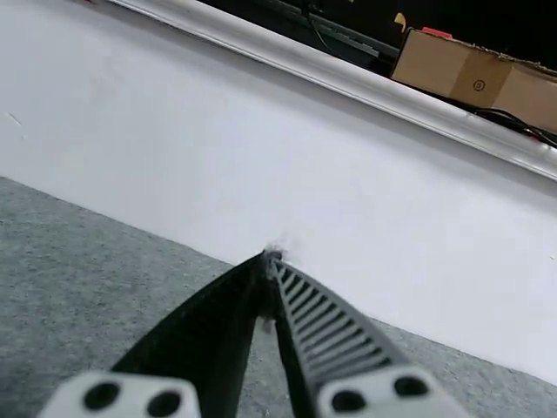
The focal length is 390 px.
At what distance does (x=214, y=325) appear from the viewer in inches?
4.01

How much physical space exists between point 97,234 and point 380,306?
357 mm

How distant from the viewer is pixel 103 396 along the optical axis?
75mm

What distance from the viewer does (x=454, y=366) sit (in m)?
0.472

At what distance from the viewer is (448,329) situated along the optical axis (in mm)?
512

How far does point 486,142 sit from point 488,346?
0.275 m

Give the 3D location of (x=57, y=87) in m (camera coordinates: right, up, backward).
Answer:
(-0.256, 0.142, -0.457)

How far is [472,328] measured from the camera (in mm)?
509

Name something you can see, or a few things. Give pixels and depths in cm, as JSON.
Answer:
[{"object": "white wall", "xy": [262, 157], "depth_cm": 46.3}]

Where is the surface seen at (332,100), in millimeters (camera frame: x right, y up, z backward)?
(61, 122, -437)

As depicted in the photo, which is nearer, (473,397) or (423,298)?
(473,397)

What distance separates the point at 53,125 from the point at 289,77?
0.942ft

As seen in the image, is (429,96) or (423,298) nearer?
(429,96)

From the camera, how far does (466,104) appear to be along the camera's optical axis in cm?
39.7

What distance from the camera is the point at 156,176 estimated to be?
479 mm

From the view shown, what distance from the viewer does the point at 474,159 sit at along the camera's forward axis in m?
0.446

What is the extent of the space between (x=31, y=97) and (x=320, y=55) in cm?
34.1
